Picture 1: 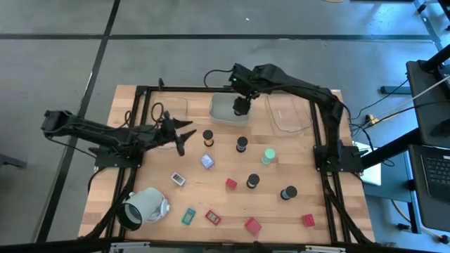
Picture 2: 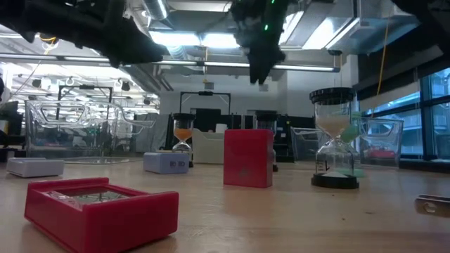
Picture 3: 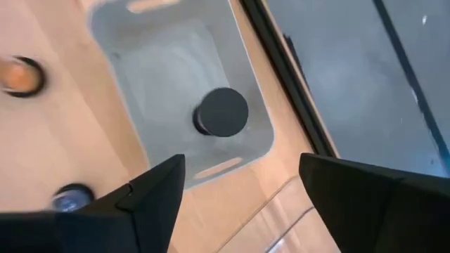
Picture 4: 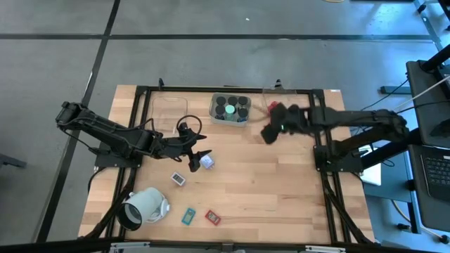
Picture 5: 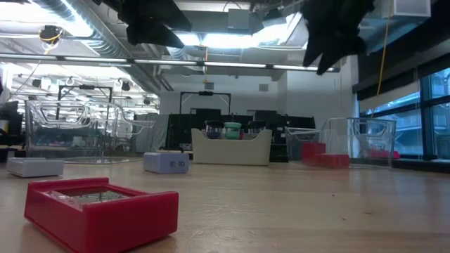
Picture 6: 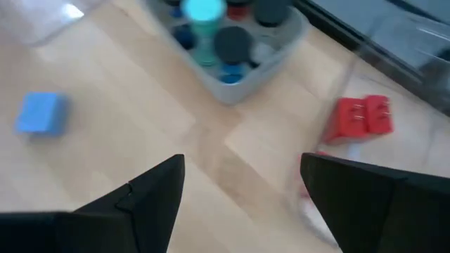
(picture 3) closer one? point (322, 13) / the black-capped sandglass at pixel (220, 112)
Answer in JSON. {"answer": "black-capped sandglass at pixel (220, 112)"}
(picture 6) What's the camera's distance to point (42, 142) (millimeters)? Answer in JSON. {"answer_mm": 320}
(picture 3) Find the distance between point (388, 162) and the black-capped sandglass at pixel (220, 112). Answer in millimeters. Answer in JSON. {"answer_mm": 1637}
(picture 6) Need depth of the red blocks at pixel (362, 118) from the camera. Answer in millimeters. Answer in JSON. {"answer_mm": 260}
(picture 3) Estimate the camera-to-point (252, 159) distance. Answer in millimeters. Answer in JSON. {"answer_mm": 246}
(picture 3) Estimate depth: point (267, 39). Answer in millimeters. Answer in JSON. {"answer_mm": 316}
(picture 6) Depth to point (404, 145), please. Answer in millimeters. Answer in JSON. {"answer_mm": 309}
